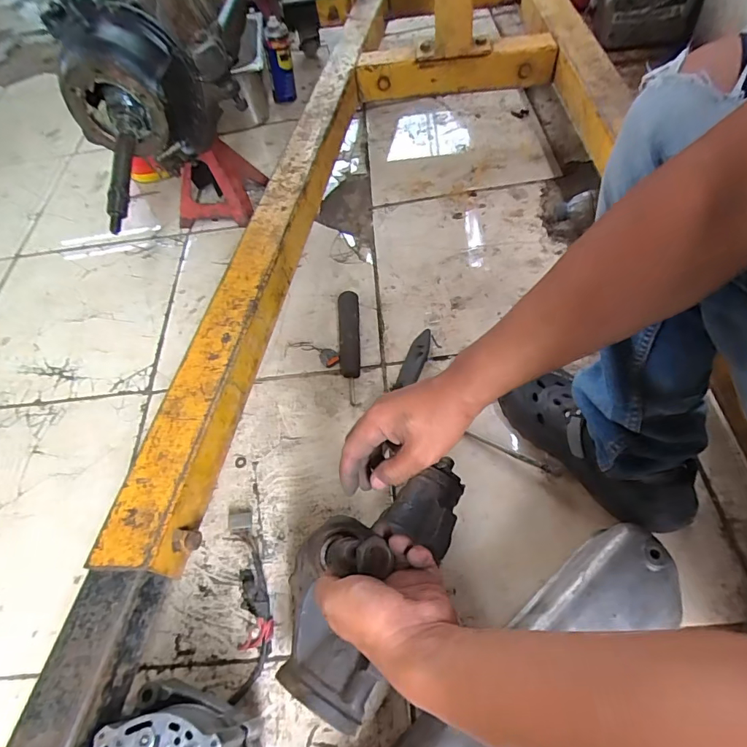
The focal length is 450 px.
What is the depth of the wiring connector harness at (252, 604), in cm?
57.7
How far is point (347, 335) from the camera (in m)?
0.774
